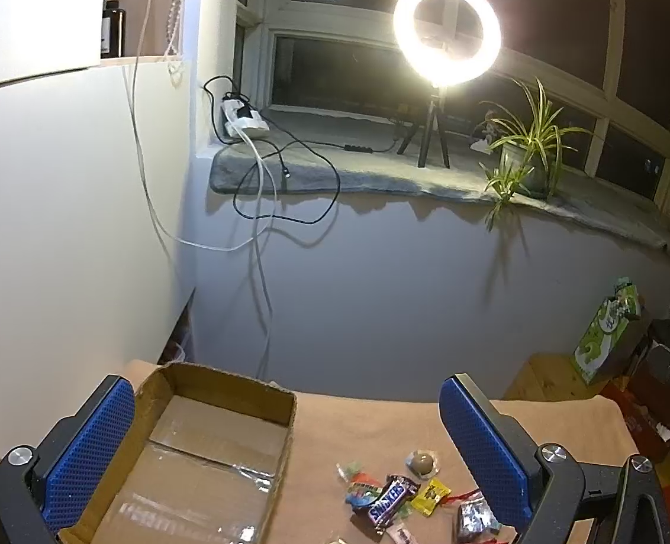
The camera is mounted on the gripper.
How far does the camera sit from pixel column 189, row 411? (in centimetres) 37.8
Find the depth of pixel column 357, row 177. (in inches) 26.7
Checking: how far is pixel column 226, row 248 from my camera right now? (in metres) 0.757
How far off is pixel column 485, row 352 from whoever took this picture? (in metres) 0.915
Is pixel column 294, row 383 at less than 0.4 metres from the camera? No
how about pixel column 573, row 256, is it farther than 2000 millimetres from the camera No
